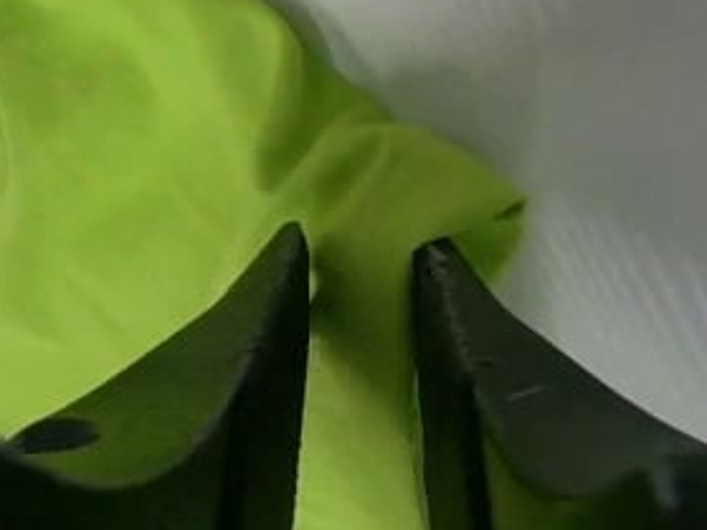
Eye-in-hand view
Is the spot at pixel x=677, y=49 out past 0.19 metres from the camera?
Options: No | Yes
No
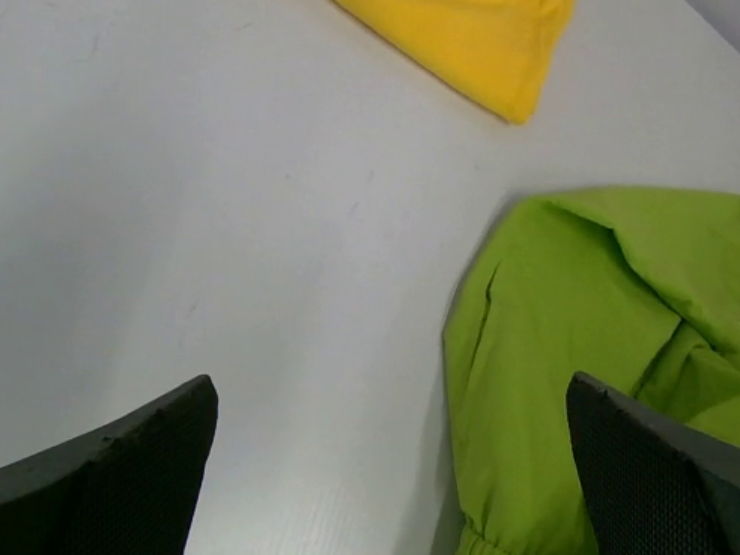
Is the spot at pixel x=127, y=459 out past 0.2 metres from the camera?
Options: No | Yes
No
